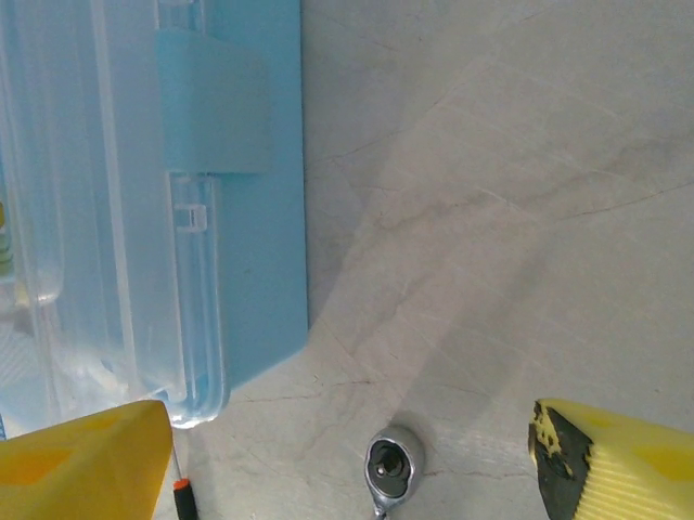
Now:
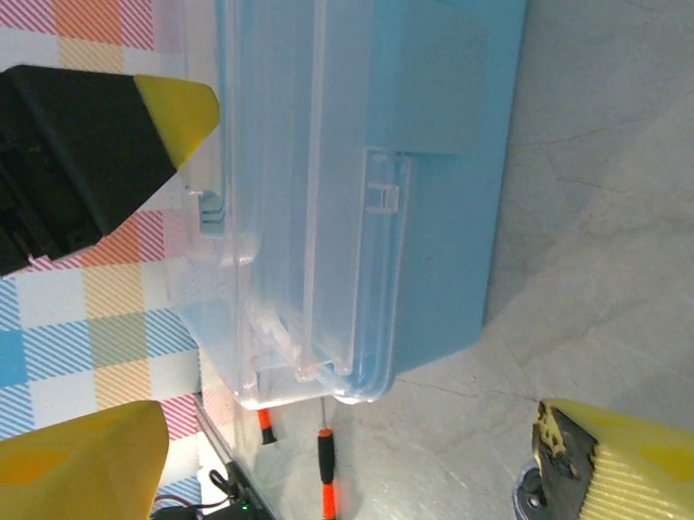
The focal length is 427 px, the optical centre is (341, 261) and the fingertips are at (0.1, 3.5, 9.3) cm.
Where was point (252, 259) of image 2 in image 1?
[55, 296]
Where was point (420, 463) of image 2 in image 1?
[282, 478]
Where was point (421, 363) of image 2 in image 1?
[257, 373]
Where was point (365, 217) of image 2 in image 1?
[177, 237]
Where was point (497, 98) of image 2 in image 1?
[289, 119]
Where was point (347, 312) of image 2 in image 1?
[172, 336]
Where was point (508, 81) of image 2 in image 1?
[296, 105]
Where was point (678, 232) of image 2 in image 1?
[440, 216]
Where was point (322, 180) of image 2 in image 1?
[125, 204]
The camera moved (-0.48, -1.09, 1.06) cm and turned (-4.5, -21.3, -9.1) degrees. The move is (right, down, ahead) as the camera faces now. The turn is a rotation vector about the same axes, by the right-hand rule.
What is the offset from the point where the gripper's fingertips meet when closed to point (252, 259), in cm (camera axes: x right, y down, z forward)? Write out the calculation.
Match in image 1: (55, 296)
Lens distortion: small
Without the rotation = (55, 296) rotated by (4.5, 21.3, 9.1) degrees = (247, 232)
Parallax in y = 232 − 259 = -27 px
Pixels from centre = 232 − 261 = -29 px
Depth = (focal length × move down − pixels from centre × move ahead) ÷ parallax = (427 × (-1.09) − (-29) × 1.06) ÷ (-27) = (-465.43 − (-30.74)) ÷ (-27) = -434.69 ÷ (-27) = 16.1 cm
Right of the camera = (x − centre x) × depth ÷ focal length = (252 − 341) × 16.1 ÷ 427 = -3.4 cm
Down from the camera = (y − centre y) × depth ÷ focal length = (259 − 261) × 16.1 ÷ 427 = -0.1 cm
From the fingertips = (right, down, depth) − fingertips = (-3.4, -0.1, 16.1) − (0.1, 3.5, 9.3) = (-3.5, -3.6, 6.8) cm
Between the fingers? no
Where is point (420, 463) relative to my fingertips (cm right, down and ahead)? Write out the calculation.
Match in image 1: (282, 478)
Lens distortion: small
Without the rotation = (282, 478) rotated by (4.5, 21.3, 9.1) degrees = (411, 439)
Parallax in y = 439 − 463 = -24 px
Pixels from centre = 439 − 261 = 178 px
Depth = (focal length × move down − pixels from centre × move ahead) ÷ parallax = (427 × (-1.09) − 178 × 1.06) ÷ (-24) = (-465.43 − 188.68) ÷ (-24) = -654.11 ÷ (-24) = 27.3 cm
Right of the camera = (x − centre x) × depth ÷ focal length = (420 − 341) × 27.3 ÷ 427 = 5.1 cm
Down from the camera = (y − centre y) × depth ÷ focal length = (463 − 261) × 27.3 ÷ 427 = 12.9 cm
From the fingertips = (right, down, depth) − fingertips = (5.1, 12.9, 27.3) − (0.1, 3.5, 9.3) = (5.0, 9.4, 18.0) cm
Between the fingers? no
